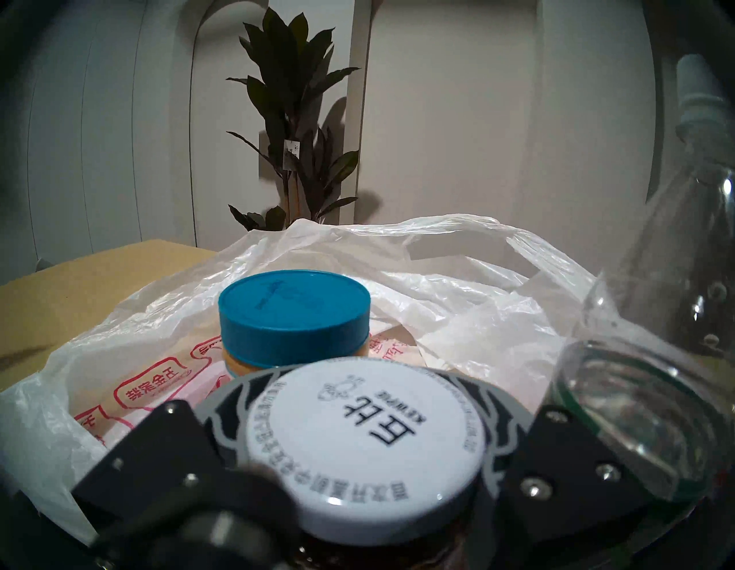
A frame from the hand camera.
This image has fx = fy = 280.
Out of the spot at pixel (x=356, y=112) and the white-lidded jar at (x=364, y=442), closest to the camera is the white-lidded jar at (x=364, y=442).
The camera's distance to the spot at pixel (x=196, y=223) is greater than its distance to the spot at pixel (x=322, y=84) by 95.7 centimeters.
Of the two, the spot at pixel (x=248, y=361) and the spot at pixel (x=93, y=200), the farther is the spot at pixel (x=93, y=200).
